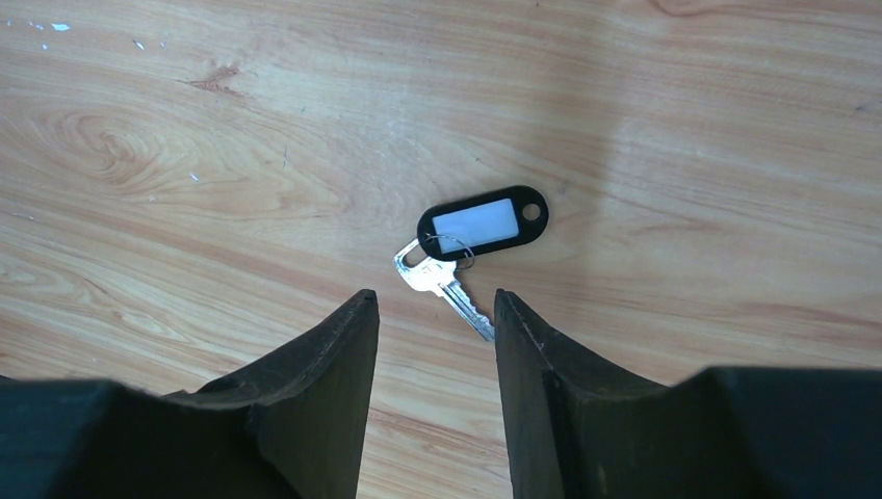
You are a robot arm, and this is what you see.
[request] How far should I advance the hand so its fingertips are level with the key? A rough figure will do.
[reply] About 0.02 m
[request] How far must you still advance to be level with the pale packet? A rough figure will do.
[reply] I can't see the pale packet here.
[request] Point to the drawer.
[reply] No drawer in view, so I can't say.
